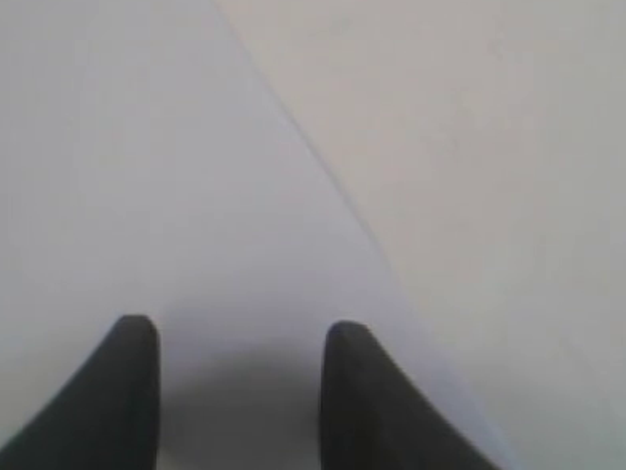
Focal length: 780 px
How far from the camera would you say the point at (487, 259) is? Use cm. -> 13.8 cm
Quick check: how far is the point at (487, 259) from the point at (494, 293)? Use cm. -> 0.6 cm
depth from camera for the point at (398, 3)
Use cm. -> 14.6 cm
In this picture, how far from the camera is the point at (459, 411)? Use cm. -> 13.4 cm
